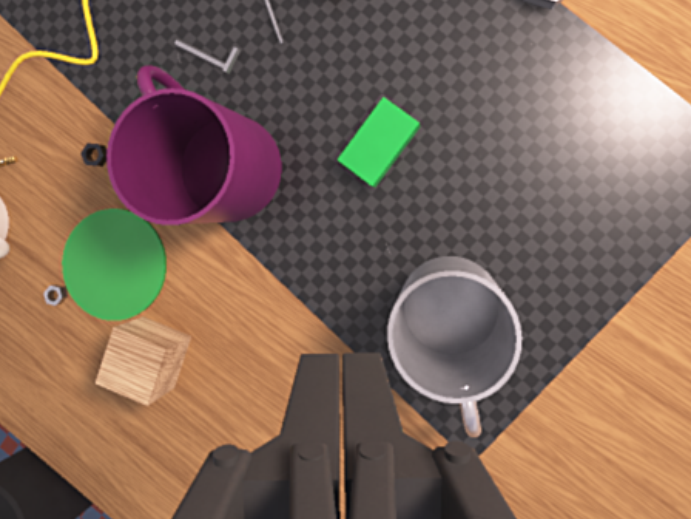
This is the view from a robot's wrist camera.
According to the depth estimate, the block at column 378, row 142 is 44.6 cm from the camera.
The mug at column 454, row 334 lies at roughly 46.9 cm from the camera.
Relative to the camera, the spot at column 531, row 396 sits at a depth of 46.7 cm.
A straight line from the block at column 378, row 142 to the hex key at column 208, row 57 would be 16.7 cm long.
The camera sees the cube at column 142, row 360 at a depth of 46.7 cm.
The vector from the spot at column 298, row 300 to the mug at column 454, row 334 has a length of 13.0 cm.
